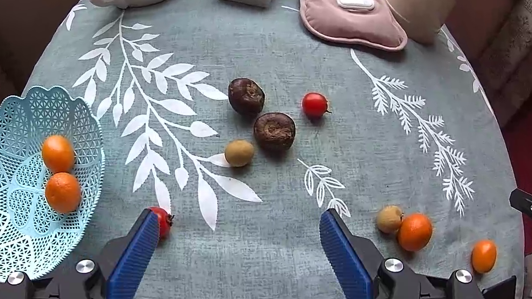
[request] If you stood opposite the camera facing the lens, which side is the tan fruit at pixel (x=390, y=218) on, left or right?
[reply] Left
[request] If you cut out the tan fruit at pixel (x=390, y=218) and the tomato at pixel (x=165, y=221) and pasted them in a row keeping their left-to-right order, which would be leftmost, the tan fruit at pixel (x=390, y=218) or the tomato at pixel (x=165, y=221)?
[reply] The tomato
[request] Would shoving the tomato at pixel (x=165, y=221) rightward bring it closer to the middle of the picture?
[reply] Yes
